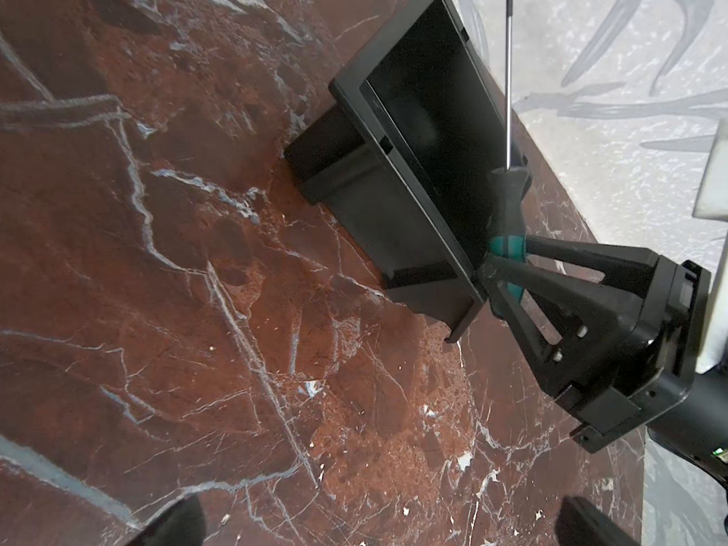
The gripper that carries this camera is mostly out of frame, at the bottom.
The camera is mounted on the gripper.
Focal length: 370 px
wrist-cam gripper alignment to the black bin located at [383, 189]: right by 0.4 cm, up by 5.3 cm
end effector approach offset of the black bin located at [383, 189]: 15.0 cm
